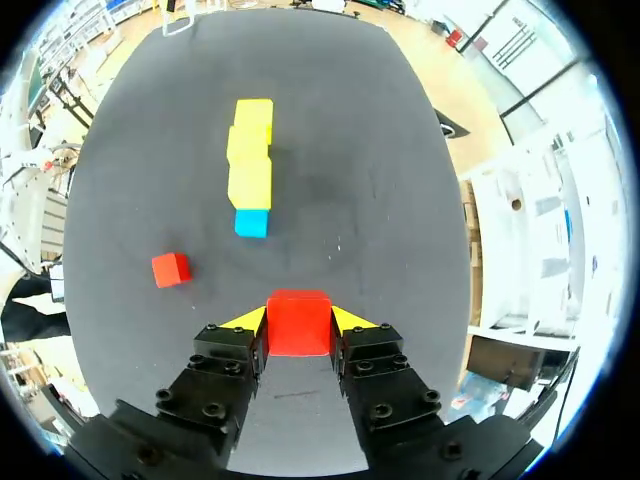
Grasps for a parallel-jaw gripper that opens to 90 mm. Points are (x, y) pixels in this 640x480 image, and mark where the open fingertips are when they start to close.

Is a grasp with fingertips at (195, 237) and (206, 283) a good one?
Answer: No

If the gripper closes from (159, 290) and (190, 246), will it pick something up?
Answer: Yes

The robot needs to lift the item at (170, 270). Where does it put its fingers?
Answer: [[168, 248], [182, 292]]

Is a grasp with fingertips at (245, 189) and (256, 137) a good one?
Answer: No

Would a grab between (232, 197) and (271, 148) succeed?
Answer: No

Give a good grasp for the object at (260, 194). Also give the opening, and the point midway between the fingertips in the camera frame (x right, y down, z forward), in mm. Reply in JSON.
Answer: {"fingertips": [[221, 163], [281, 161]], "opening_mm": 54, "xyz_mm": [-49, -63, 175]}

